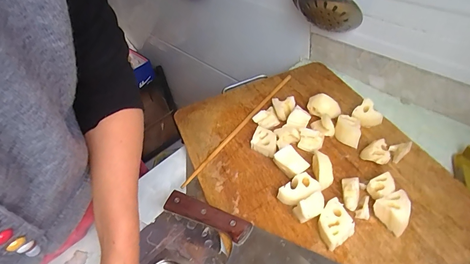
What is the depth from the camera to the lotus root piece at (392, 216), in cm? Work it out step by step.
Edges: (376, 200), (404, 230)
Actual size across the line of sight ≈ 5.0 cm
Apparent size = √((404 − 376)² + (230 − 200)²) = 41 px
Focal length ≈ 320 px
Depth = focal length × actual size / apparent size = 320 × 5.0 / 41 = 39.0 cm
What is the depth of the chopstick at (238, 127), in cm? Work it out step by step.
Edges: (289, 75), (180, 188)
Actual size across the line of sight ≈ 26.2 cm
Apparent size = √((289 − 180)² + (188 − 75)²) = 157 px
Depth = focal length × actual size / apparent size = 320 × 26.2 / 157 = 53.4 cm
